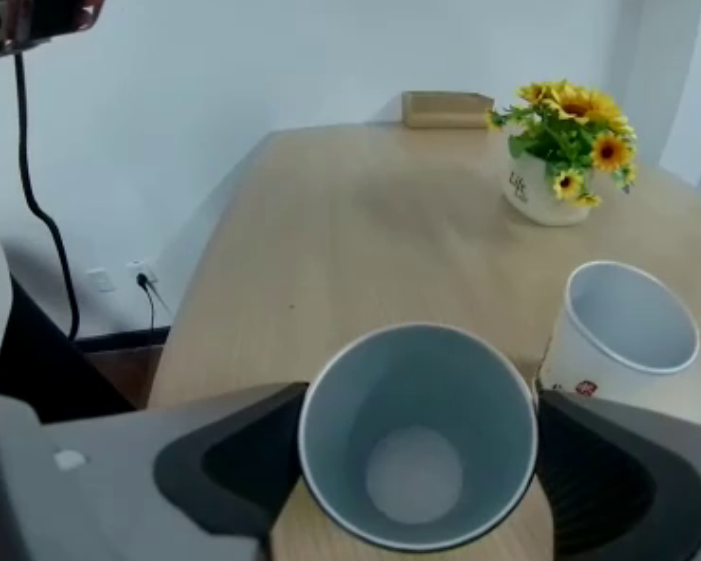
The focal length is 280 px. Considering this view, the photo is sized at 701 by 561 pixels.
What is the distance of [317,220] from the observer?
352 millimetres

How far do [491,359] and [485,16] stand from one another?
924 mm

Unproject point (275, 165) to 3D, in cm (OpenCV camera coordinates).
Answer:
(-14.6, -21.1, 51.9)

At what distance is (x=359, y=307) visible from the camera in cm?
24.1

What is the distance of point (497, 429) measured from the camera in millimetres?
92

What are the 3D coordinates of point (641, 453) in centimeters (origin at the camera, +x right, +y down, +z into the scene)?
(5.5, 3.8, 3.5)

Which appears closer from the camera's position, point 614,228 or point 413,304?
point 413,304

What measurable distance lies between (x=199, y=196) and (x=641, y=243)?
1037 mm

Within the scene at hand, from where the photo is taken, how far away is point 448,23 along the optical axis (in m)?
0.556

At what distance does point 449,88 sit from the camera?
0.679m

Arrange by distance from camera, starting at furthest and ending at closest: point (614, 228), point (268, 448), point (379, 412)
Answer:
point (614, 228) > point (379, 412) > point (268, 448)

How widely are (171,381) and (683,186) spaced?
941 millimetres

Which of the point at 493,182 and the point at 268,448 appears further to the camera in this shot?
the point at 493,182

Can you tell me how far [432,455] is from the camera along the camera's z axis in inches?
4.36

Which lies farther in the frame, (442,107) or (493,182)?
(442,107)

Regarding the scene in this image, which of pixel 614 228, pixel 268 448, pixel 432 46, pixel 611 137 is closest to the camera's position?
pixel 268 448

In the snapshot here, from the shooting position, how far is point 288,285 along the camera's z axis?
0.270m

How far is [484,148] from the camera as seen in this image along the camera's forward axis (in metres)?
0.522

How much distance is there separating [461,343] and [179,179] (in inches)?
36.92

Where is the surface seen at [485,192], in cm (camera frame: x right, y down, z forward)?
(19.6, -13.0, 37.5)

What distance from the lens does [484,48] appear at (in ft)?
1.959

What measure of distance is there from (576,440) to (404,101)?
81.2 cm

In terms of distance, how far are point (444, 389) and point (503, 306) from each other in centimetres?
14.8
